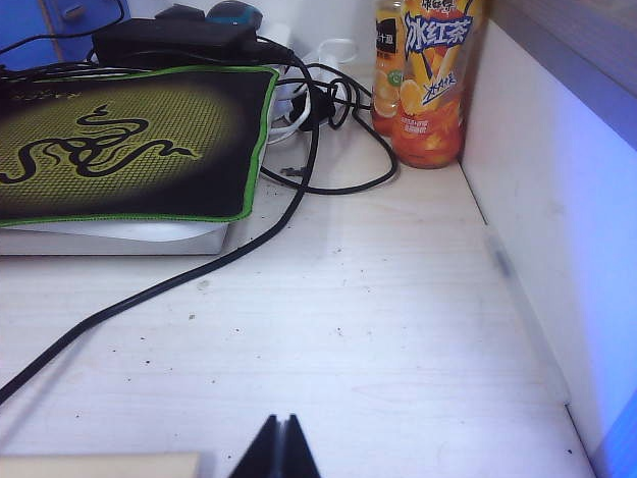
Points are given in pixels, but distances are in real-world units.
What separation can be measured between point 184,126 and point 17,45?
25.1 cm

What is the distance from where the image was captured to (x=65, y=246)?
1.047 feet

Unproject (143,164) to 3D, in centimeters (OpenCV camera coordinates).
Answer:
(-12.1, -5.1, 32.3)

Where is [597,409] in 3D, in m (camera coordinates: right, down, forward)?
(0.132, 0.080, 0.218)

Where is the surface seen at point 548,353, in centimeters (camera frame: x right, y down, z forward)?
(13.2, 6.5, 26.6)

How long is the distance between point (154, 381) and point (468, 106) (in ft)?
1.116

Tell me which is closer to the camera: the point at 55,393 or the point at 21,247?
the point at 55,393

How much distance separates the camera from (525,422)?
234 millimetres

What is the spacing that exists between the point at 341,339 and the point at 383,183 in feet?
0.612

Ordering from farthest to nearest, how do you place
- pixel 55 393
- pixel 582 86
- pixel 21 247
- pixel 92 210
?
pixel 21 247
pixel 92 210
pixel 55 393
pixel 582 86

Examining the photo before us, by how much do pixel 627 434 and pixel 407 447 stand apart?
0.095 meters

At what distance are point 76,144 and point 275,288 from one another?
0.188 meters

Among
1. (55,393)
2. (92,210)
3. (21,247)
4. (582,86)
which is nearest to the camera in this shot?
(582,86)

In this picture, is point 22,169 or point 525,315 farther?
point 22,169

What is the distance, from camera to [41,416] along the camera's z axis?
0.805 ft

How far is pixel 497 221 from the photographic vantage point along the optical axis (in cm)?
34.8

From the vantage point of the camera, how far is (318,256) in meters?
0.342

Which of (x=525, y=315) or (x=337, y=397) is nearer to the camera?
(x=337, y=397)

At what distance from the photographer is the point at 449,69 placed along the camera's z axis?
0.384m

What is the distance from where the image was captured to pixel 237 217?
0.276m

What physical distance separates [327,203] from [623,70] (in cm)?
23.8

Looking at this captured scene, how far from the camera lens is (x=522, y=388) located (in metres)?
0.250

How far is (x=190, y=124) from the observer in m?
0.368
